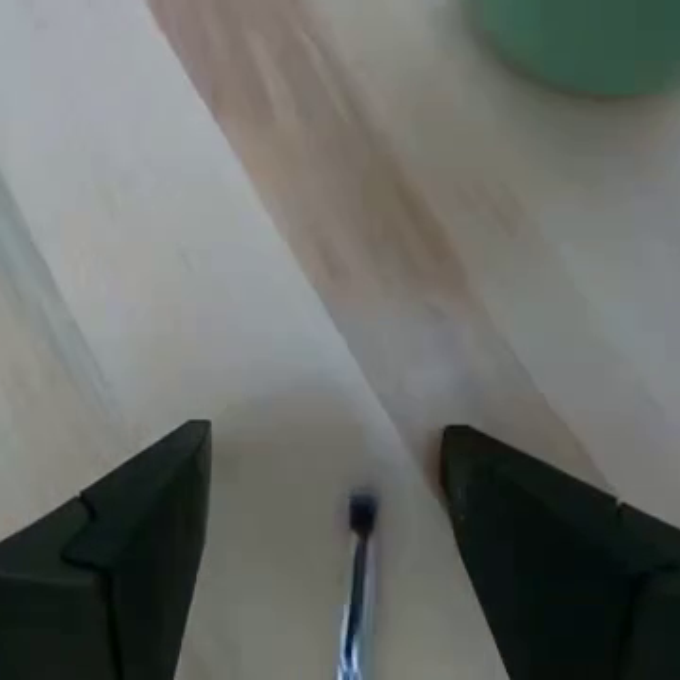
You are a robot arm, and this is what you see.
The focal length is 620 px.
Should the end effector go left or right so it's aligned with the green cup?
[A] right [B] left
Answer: [A] right
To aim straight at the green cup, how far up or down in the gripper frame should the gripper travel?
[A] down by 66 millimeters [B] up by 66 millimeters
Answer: [B] up by 66 millimeters
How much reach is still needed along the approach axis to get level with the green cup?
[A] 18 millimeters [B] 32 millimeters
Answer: [A] 18 millimeters
